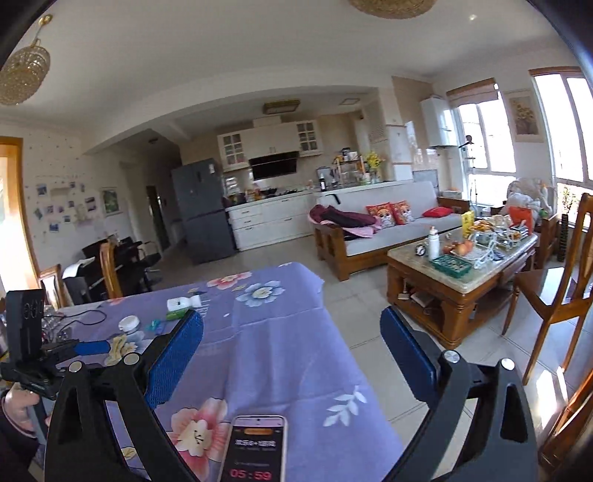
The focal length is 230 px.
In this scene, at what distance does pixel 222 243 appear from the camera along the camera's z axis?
380.5 cm

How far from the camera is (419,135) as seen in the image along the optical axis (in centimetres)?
289.3

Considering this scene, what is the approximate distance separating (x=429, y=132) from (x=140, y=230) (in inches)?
216.25

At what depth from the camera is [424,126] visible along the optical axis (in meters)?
2.862

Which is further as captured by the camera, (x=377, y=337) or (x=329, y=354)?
(x=377, y=337)

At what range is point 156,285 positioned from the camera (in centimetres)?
311.8

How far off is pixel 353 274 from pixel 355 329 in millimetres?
898

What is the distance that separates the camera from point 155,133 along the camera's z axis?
10.629ft

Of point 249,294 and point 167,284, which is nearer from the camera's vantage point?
point 249,294

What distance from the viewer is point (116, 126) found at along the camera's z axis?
2.041 metres

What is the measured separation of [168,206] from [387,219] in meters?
5.209

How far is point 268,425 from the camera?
0.731 feet

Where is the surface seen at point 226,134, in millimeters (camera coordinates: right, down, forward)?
(-1197, -2132, 3767)

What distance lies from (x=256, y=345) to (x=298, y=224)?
12.354ft

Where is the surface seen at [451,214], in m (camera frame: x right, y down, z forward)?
(2.158, -0.452, 2.478)

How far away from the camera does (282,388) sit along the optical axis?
0.287 metres

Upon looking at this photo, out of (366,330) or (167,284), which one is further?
(167,284)
